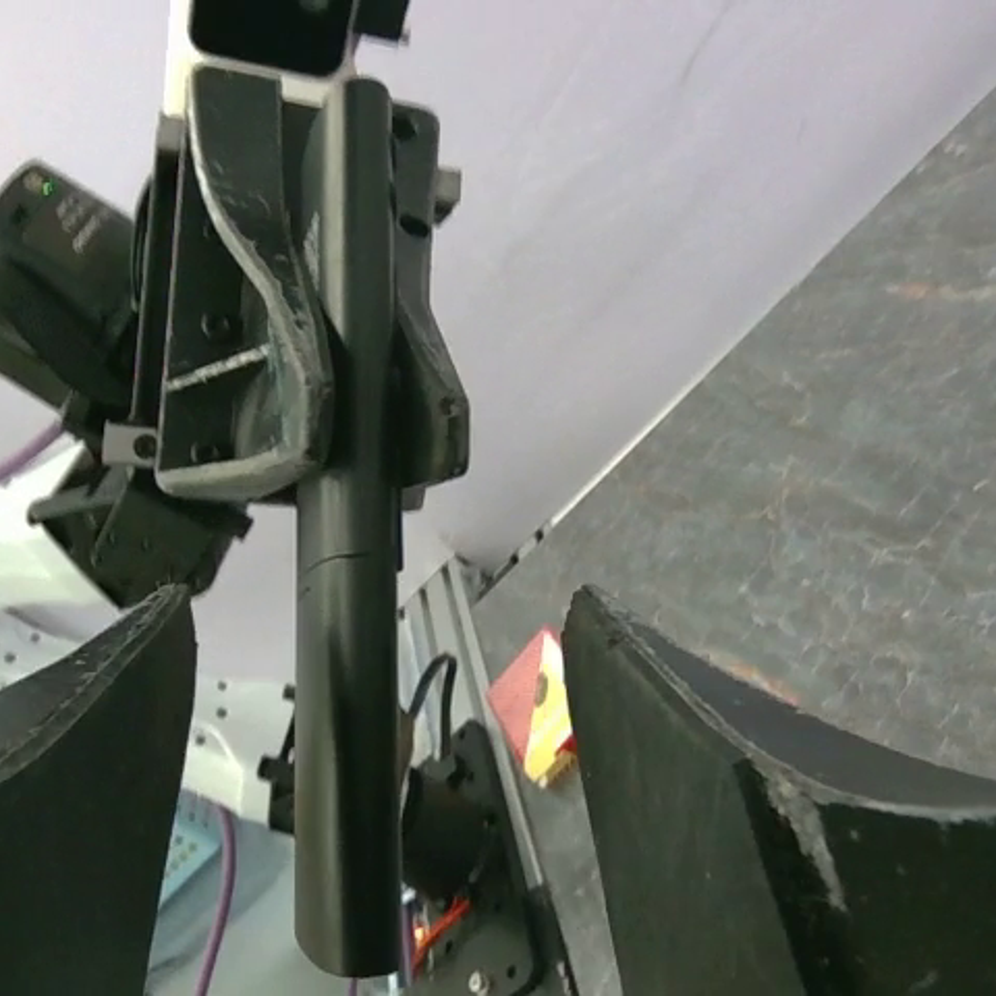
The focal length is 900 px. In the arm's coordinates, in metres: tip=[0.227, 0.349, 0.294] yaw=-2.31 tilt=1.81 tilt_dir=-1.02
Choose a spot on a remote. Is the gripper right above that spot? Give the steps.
Remote: pixel (345, 727)
Going straight down, the gripper lands at: (380, 601)
Error right in the picture ≈ -0.009 m
Error up in the picture ≈ -0.021 m
Picture right, in the arm's axes = (cos(yaw), sin(yaw)) = (cos(-2.31), sin(-2.31)) = (-0.674, -0.739)
Picture up, in the arm's axes = (-sin(yaw), cos(yaw)) = (0.739, -0.674)
Move = error right × picture right + error up × picture up = -0.009 × (-0.674, -0.739) + (-0.021) × (0.739, -0.674) = (-0.009, 0.021) m
Target = tip + move = (0.227, 0.349) + (-0.009, 0.021) = (0.218, 0.370) m
Length of the move = √((-0.009)² + 0.021²) = 0.023 m
Lined up (within 0.02 m)? 0.023 ≥ 0.02, so no
